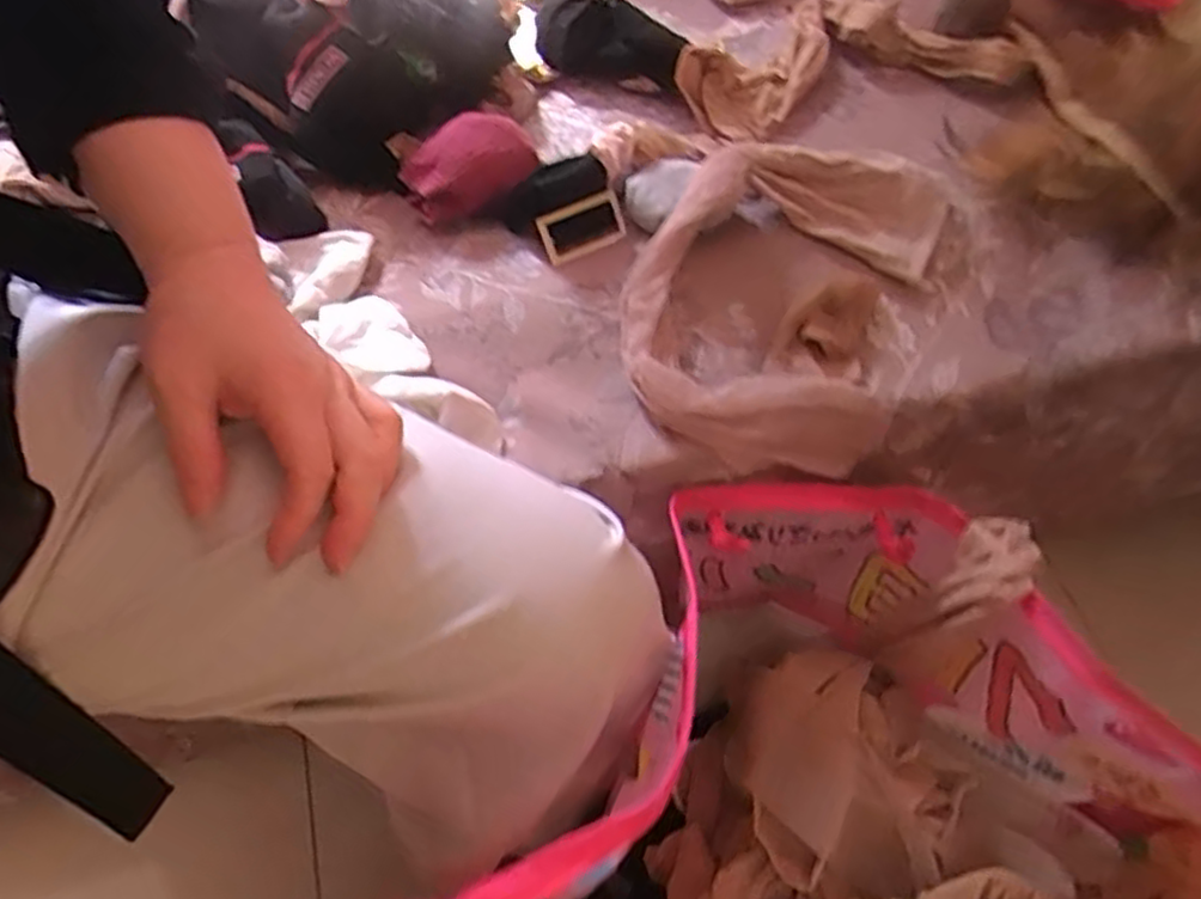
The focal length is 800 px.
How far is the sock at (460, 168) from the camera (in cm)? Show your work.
Endpoints: (412, 203), (523, 128)
Physical size ≈ 9.2 cm
Apparent size = √((523 − 412)² + (203 − 128)²) = 134 px
Distance = focal length × physical size / apparent size = 800 × 9.2 / 134 = 54.9 cm
